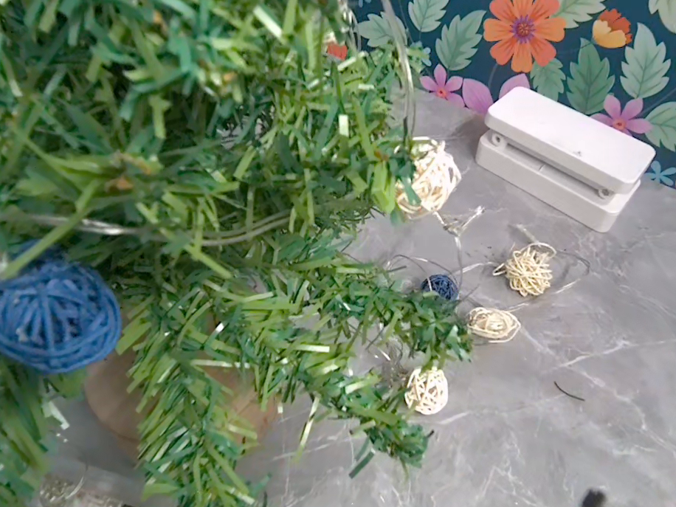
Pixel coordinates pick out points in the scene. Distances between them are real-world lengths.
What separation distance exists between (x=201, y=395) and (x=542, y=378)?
0.852ft

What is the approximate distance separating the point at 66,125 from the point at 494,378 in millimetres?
305

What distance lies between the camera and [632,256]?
0.418m

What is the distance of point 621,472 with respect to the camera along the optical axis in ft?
0.974

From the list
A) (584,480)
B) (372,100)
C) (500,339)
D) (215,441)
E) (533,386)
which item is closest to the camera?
(372,100)

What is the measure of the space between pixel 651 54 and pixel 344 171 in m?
0.495

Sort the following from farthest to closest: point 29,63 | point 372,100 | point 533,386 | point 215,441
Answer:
point 533,386, point 215,441, point 372,100, point 29,63

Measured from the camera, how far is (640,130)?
20.69 inches

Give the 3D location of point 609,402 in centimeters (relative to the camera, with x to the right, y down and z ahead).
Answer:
(18.7, 9.6, 32.7)

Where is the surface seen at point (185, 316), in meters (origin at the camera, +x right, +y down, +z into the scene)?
(-0.049, 0.019, 0.164)

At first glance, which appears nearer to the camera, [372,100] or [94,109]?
[94,109]

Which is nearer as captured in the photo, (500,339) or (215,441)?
(215,441)

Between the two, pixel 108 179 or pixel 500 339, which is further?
pixel 500 339

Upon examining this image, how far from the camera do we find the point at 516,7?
21.07 inches

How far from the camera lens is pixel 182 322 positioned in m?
0.163

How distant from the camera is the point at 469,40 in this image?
58.1 cm

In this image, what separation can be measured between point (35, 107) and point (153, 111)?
2.5cm

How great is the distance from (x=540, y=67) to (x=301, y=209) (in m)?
0.510

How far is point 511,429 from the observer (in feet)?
1.032

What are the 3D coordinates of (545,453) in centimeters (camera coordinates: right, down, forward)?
(13.1, 11.9, 30.4)

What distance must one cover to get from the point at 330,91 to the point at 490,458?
0.252m

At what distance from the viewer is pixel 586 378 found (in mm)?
340

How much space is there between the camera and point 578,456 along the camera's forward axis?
0.303 m
